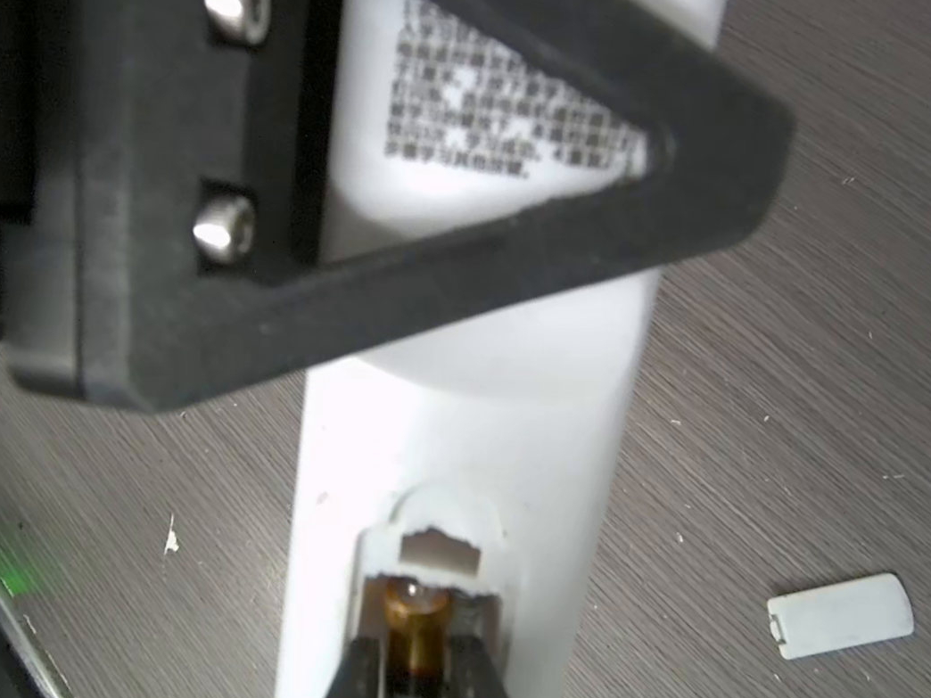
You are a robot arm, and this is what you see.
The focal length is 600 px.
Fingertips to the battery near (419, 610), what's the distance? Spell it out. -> One centimetre.
